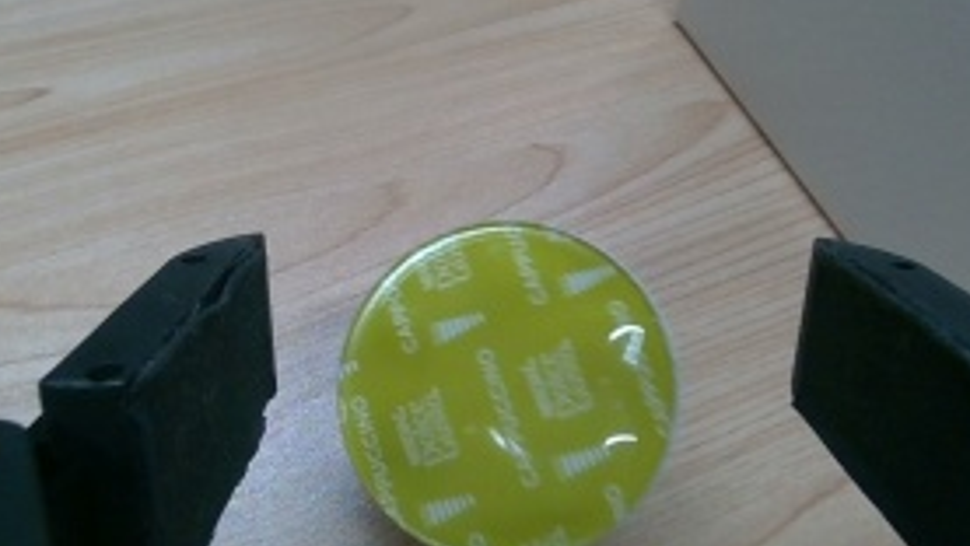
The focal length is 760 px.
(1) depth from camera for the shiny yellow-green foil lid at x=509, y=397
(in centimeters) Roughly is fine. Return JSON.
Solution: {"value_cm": 12}
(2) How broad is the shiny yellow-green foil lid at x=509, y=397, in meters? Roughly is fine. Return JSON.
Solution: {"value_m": 0.05}
